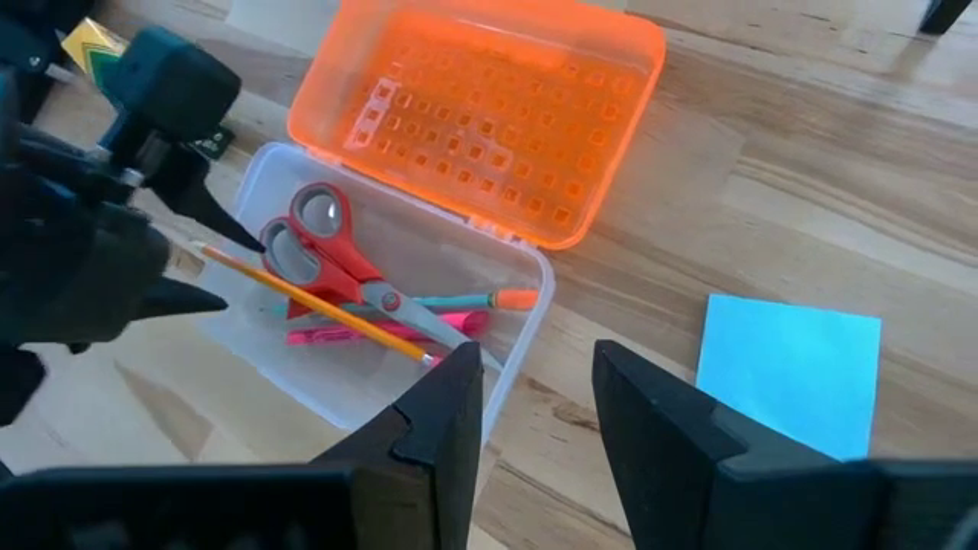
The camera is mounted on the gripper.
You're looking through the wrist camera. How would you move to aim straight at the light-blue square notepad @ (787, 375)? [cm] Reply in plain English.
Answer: Depth aside, aligning with the light-blue square notepad @ (787, 375) needs a move of 13.0 centimetres right and 7.3 centimetres down.
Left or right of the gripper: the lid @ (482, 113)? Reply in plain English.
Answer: To bring the tool in line with the lid @ (482, 113), nudge it left.
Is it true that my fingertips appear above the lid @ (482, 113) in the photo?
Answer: No.
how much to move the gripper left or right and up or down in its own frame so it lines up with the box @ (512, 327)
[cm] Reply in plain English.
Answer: To center the box @ (512, 327) on the tool axis, the gripper moves 0.3 centimetres left and 7.3 centimetres down.
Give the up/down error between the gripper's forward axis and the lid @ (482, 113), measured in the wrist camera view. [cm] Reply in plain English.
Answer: For the arm to point straight at the lid @ (482, 113), its up/down shift in the gripper's own frame is 4.2 centimetres up.
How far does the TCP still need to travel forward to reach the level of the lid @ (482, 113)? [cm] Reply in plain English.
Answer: Projected onto the approach axis, the distance from the fingertips to the lid @ (482, 113) comes to 24.0 centimetres.
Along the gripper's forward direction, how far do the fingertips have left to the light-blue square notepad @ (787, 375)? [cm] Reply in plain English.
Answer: The along-axis distance from the fingertips to the light-blue square notepad @ (787, 375) works out to 11.2 centimetres.
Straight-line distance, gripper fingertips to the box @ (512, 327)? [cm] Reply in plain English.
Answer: The box @ (512, 327) is located 17.9 centimetres from the end effector's fingertips.
